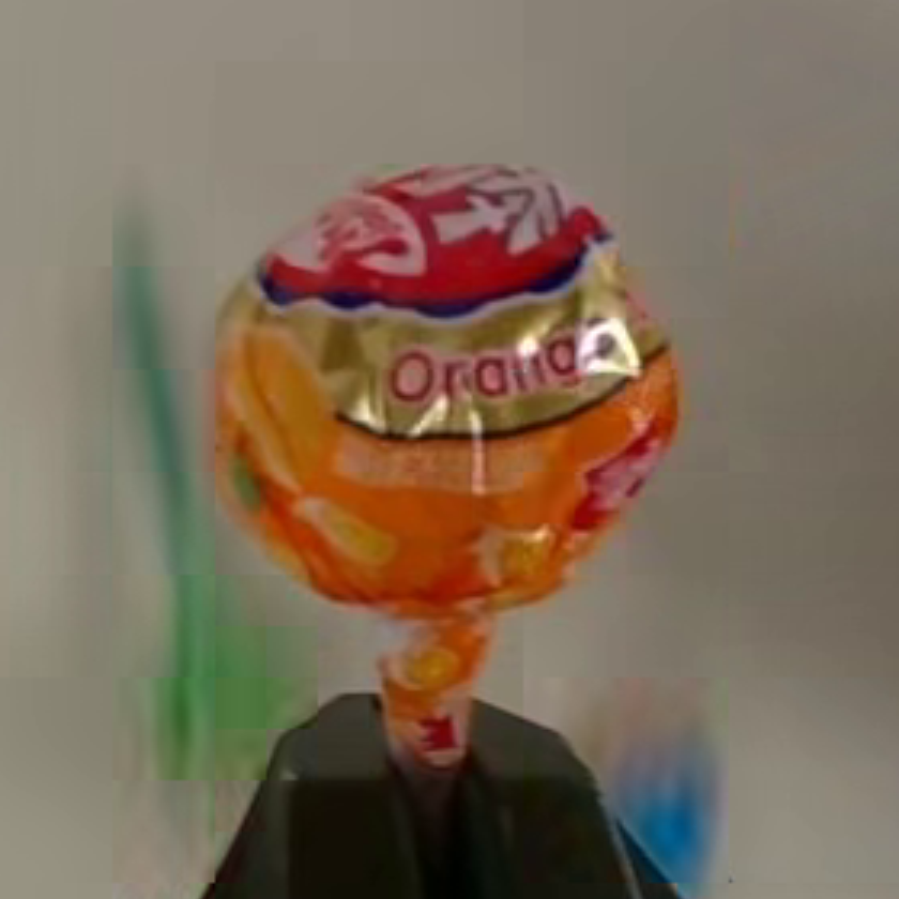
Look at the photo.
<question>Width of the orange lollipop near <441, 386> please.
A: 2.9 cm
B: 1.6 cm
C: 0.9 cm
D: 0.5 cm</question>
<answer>A</answer>
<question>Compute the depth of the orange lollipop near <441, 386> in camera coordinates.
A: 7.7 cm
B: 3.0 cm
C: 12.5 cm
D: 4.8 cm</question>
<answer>A</answer>
